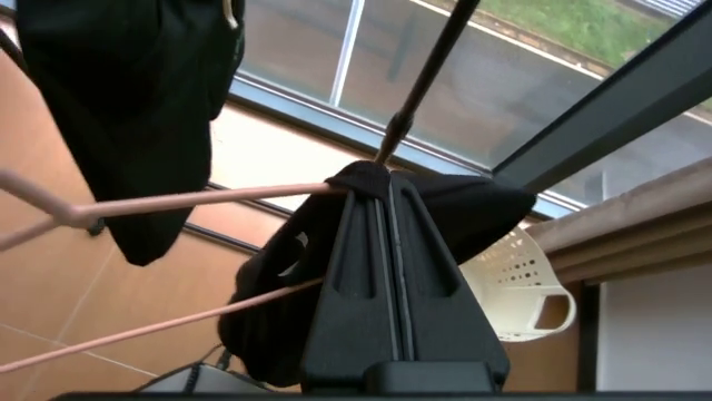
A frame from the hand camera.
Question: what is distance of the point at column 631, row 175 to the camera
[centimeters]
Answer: 114.4 cm, roughly.

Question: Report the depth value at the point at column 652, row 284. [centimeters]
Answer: 111.7 cm or so.

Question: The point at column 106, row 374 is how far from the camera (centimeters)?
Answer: About 101.8 cm.

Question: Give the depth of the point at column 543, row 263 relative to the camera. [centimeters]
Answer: The depth is 106.0 cm.

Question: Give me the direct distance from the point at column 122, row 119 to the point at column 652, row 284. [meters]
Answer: Around 1.439 m, point to point.

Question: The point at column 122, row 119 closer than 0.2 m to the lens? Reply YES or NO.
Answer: NO.

